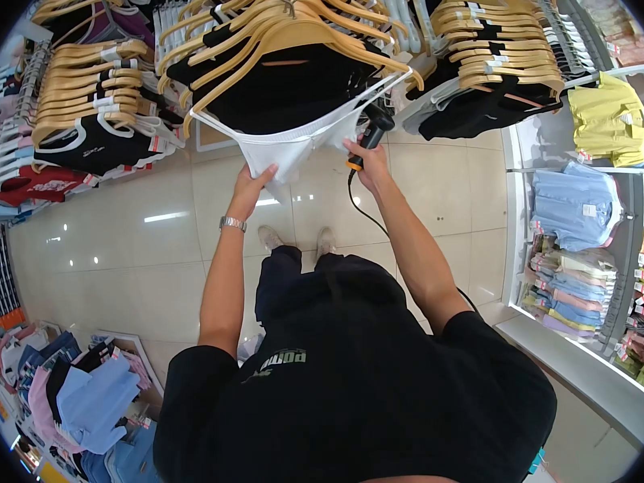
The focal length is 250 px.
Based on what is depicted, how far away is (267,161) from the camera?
471 mm

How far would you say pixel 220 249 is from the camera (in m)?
0.44

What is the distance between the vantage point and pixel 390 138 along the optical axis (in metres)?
1.29

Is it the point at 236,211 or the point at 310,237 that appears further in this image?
the point at 310,237

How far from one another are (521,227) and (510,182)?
0.32 m

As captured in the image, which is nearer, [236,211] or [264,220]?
[236,211]

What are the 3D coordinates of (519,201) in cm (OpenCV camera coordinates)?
(133.1, -26.6, 126.1)

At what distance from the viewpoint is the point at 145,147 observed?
21.25 inches

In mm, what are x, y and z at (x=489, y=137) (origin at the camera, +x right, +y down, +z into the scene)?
(1140, -708, 1292)

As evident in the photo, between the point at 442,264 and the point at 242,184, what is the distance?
41.1 cm

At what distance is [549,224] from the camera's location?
3.285 feet

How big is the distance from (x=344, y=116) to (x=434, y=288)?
0.34 meters

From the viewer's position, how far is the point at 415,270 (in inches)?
16.15

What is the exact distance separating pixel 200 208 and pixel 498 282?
2.03m

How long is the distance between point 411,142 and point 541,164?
1.05 m

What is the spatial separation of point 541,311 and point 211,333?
1.75m

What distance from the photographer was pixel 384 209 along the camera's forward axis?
0.48 meters

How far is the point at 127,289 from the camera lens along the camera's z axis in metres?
1.43

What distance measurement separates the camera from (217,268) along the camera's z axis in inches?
16.92

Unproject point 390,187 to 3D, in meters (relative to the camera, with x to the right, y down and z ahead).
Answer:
(0.136, -0.108, 0.472)
